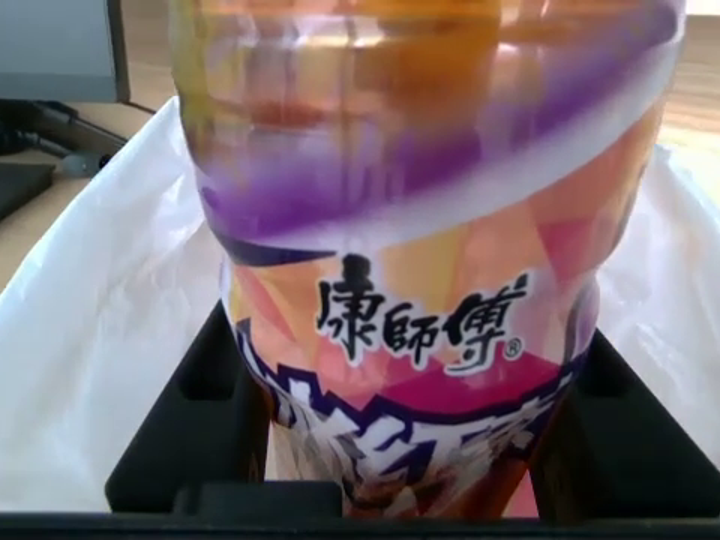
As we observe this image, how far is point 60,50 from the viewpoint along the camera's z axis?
29.5 cm

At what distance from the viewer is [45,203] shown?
0.417 metres

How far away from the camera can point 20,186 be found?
413 mm

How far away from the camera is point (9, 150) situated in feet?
1.549

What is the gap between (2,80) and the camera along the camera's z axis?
0.304 m

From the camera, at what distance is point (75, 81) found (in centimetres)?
30.0

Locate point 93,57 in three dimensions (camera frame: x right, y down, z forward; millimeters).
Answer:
(-162, -129, 295)

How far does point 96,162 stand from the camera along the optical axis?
467mm

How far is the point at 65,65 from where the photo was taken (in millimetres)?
298

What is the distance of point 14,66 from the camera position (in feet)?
0.986
